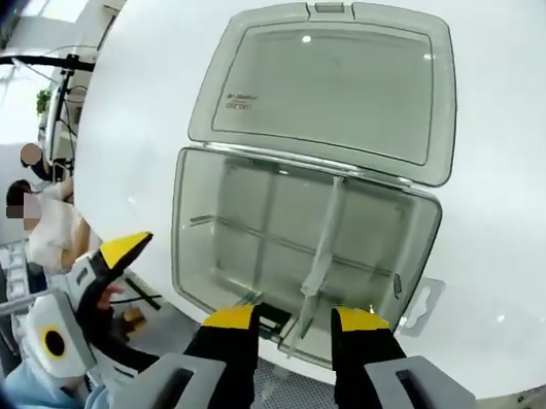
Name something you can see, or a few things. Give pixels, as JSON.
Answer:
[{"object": "clear divider", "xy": [320, 251]}]

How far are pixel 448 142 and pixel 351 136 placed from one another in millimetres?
55

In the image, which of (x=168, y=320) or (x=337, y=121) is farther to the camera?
(x=168, y=320)

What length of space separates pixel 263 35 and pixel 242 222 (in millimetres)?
149

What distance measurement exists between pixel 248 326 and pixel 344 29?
176mm

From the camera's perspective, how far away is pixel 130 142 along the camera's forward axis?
25.5 cm

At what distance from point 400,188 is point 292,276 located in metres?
0.107

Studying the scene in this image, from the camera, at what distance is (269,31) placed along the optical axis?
125mm

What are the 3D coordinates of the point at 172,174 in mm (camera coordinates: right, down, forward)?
(-107, -32, 213)

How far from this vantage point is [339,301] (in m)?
0.145

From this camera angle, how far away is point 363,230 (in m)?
0.134

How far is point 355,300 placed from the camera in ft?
0.458

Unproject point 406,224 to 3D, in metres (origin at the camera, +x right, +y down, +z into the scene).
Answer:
(0.085, 0.012, 0.121)

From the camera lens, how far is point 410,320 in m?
0.086

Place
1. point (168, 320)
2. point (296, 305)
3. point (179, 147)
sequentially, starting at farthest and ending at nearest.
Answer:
point (168, 320)
point (179, 147)
point (296, 305)

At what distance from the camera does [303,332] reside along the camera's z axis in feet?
0.440

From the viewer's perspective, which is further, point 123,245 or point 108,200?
point 108,200

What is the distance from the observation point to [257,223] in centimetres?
16.9
